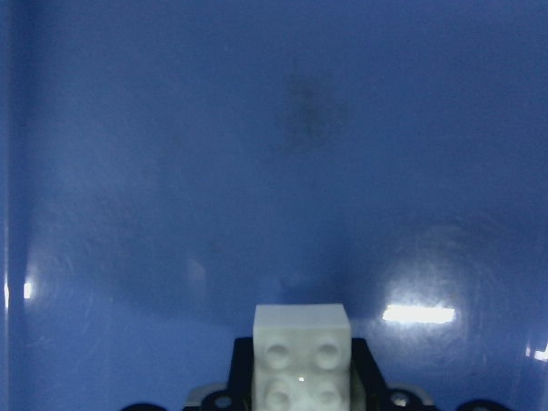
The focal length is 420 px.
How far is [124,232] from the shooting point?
170 millimetres

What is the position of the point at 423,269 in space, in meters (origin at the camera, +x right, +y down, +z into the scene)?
(0.060, 0.026, 0.170)

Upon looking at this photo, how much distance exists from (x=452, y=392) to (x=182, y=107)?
161mm

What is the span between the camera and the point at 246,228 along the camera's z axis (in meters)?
0.169

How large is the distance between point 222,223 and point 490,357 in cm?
12.4

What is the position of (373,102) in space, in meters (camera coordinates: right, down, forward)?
(0.038, -0.039, 0.161)

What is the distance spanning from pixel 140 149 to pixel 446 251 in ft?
0.420

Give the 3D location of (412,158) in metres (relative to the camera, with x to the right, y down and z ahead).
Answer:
(0.053, -0.018, 0.164)

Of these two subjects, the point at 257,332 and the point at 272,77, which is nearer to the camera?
the point at 257,332

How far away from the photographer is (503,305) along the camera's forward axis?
171mm

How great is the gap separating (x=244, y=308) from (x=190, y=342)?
0.027m

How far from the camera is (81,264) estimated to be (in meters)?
0.172

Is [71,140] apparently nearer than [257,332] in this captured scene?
No

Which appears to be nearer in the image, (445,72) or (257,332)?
(257,332)

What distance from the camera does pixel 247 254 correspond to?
170mm

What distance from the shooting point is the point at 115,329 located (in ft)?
0.576

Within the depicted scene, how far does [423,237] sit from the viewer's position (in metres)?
0.168

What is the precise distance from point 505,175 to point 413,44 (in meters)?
0.062

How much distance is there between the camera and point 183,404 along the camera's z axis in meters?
0.180

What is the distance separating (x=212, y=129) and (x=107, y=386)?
11.8cm

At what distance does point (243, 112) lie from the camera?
0.162 meters
